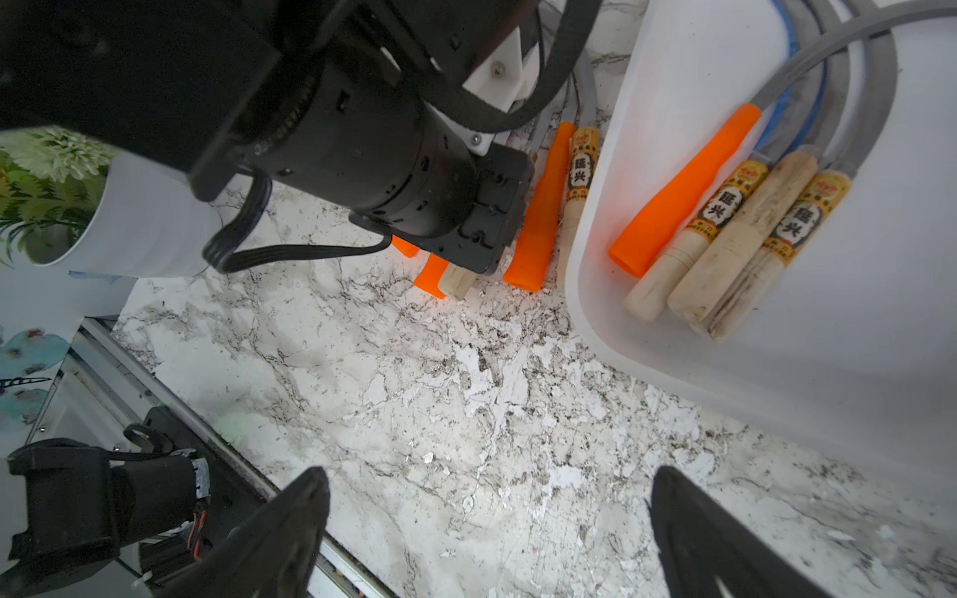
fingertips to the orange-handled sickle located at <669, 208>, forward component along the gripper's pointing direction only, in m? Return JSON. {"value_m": 0.196}
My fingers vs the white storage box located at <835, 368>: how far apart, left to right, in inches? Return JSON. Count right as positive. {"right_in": 8.9}
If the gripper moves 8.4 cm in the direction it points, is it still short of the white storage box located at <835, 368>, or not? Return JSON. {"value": true}
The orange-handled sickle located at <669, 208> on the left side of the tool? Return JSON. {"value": false}
